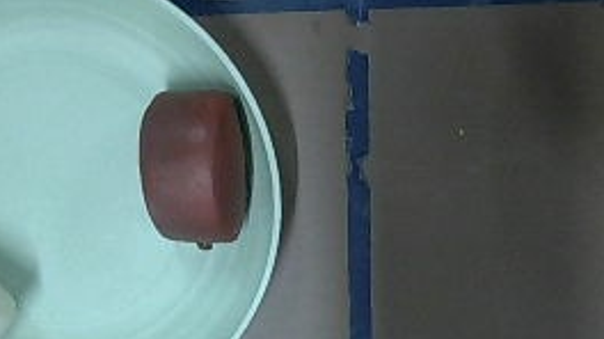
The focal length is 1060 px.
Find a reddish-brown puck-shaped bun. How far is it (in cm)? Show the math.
Pixel: (195, 154)
Endpoints: (193, 92), (193, 241)
Span in pixels = 241 - 92 = 149 px
True span: about 5.9 cm
Distance = focal length * true span / span in pixels = 1060 * 5.9 / 149 = 42.0 cm
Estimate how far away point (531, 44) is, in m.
0.441
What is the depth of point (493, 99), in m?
0.448
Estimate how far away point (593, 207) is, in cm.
45.9
